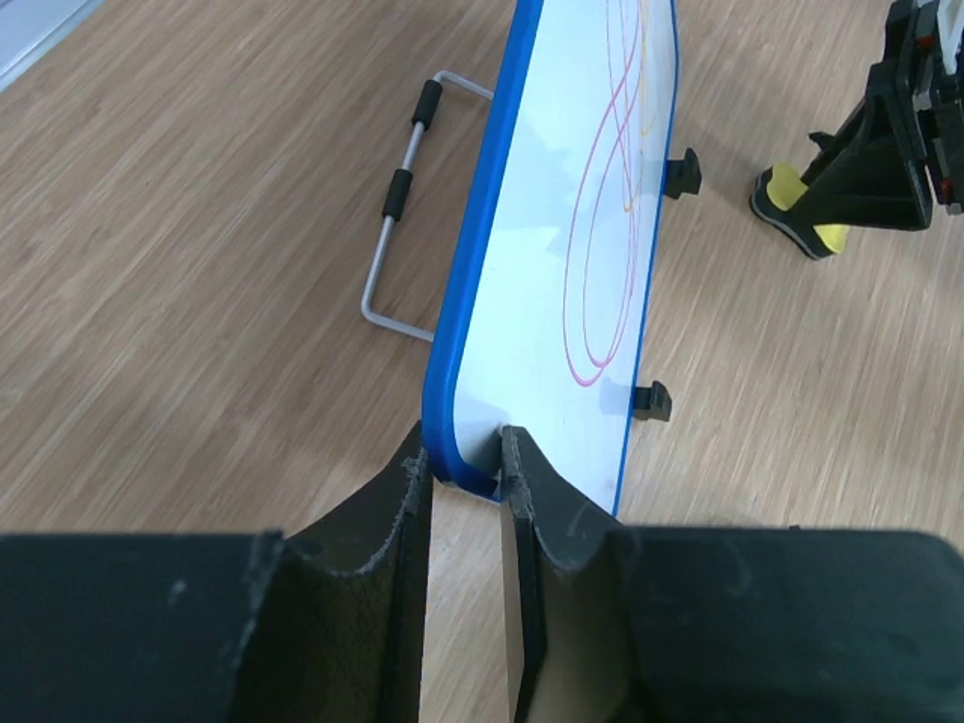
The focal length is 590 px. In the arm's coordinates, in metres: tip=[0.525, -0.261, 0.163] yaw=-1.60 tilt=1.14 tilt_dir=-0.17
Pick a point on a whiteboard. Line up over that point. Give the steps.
Whiteboard: pixel (536, 354)
Going straight down, the gripper lands at: (470, 437)
Gap right in the picture ≈ 0.021 m
Gap up in the picture ≈ 0.025 m
Picture right, in the arm's axes = (cos(yaw), sin(yaw)) = (cos(-1.60), sin(-1.60)) = (-0.029, -1.000)
Picture up, in the arm's axes = (-sin(yaw), cos(yaw)) = (1.000, -0.029)
Move = gap right × picture right + gap up × picture up = 0.021 × (-0.029, -1.000) + 0.025 × (1.000, -0.029) = (0.024, -0.022) m
Target = tip + move = (0.525, -0.261) + (0.024, -0.022) = (0.549, -0.283) m
Distance to move = √(0.024² + (-0.022)²) = 0.033 m
Lined up before the move (within 0.02 m)? 0.033 ≥ 0.02, so no
